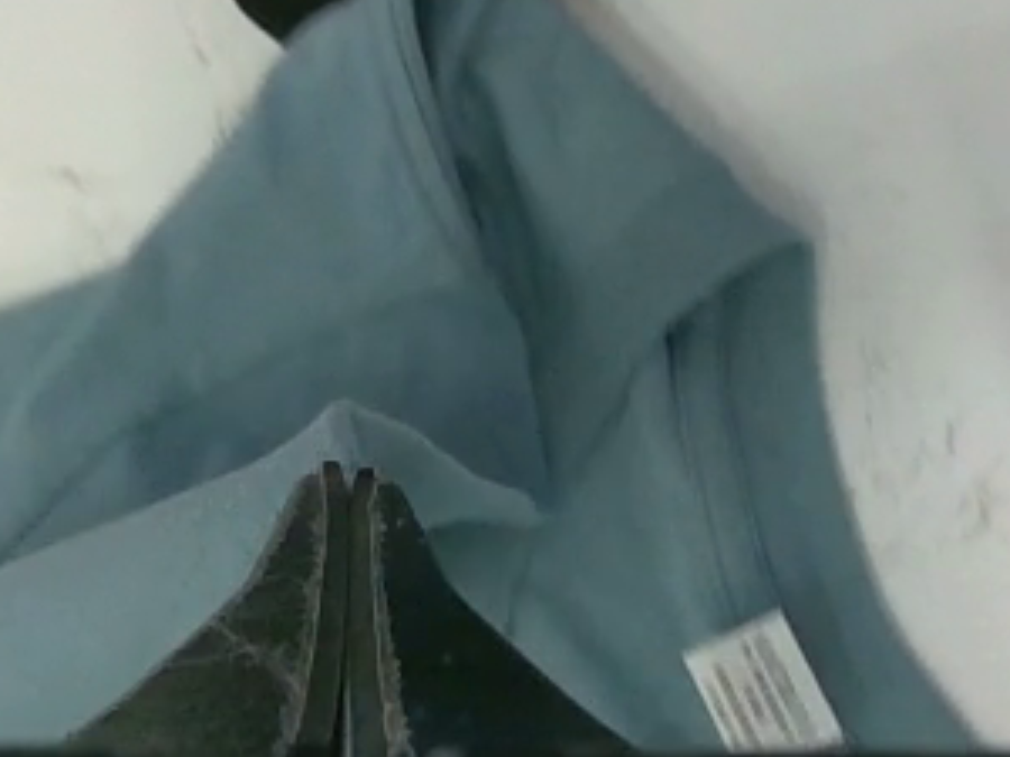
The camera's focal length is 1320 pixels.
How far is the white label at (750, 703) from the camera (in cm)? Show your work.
Physical span ≈ 2.0 cm
Endpoints: (713, 721), (814, 673)
Span in the image = √((814 - 713)² + (721 - 673)²) = 112 px
Depth = focal length · physical span / span in the image = 1320 · 2.0 / 112 = 23.6 cm
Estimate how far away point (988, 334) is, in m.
0.246
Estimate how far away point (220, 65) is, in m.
0.332
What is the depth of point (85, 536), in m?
0.323
